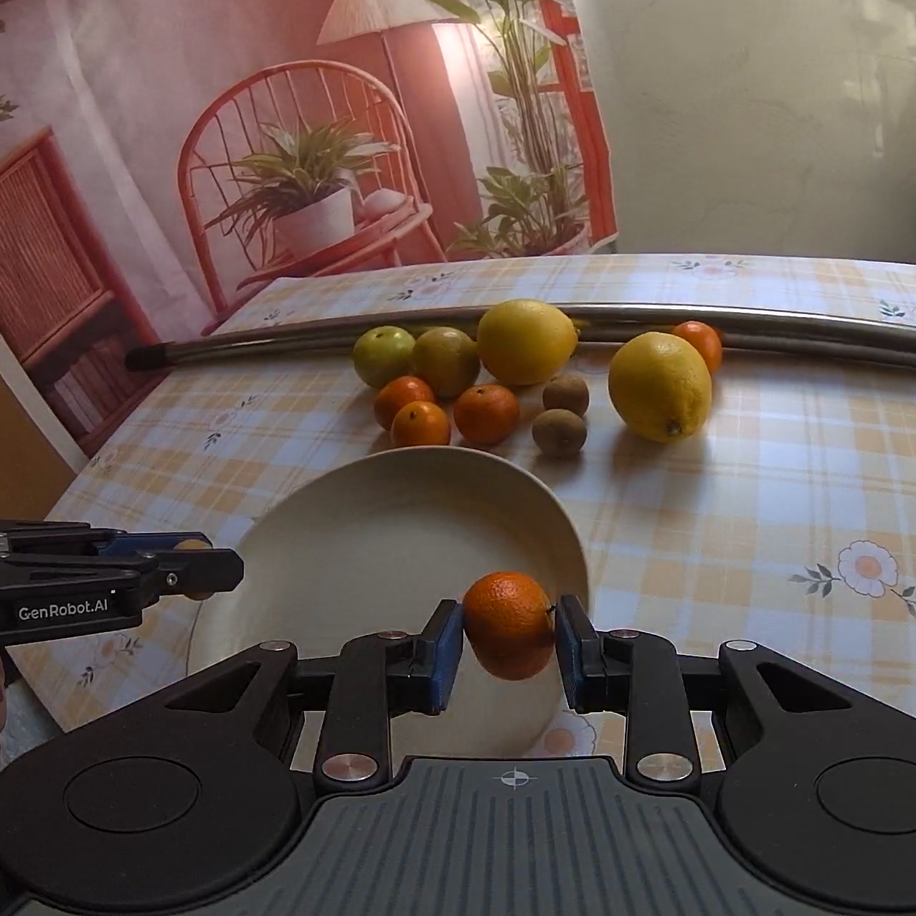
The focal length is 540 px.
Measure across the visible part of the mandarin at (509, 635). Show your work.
True size ≈ 3.0 cm
Edge pixels: (506, 570), (512, 681)
Size in pixels = √((512 − 506)² + (681 − 570)²) = 111 px
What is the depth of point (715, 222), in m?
1.222
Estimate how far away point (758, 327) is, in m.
0.308
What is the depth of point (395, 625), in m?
0.243
